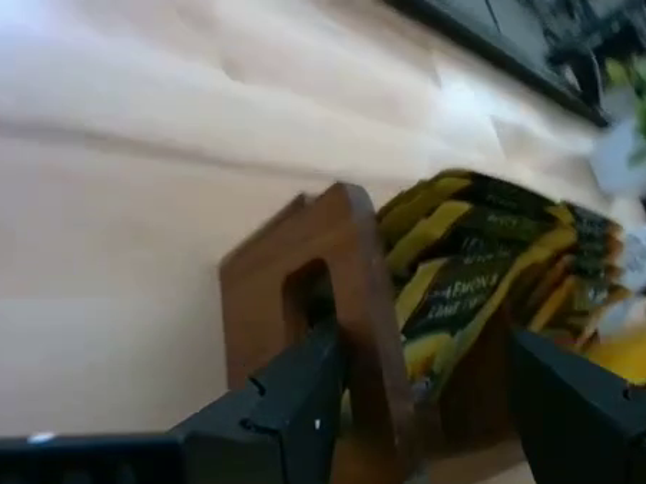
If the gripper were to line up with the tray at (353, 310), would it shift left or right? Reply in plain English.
Left!
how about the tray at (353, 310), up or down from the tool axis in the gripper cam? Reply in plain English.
Nudge it up.
